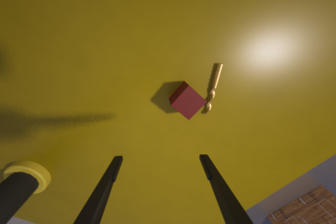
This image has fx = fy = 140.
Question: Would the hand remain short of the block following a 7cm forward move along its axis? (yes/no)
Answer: yes

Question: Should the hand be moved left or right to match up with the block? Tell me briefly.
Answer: The block is positioned to the gripper's right.

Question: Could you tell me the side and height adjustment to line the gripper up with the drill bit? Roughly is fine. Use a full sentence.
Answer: Relative to where the gripper currently aims, the drill bit lies 10cm right and 5cm up.

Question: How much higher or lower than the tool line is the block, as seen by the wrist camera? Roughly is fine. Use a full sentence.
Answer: The up/down move of the end effector in its own frame that lines it up with the block is 3cm up.

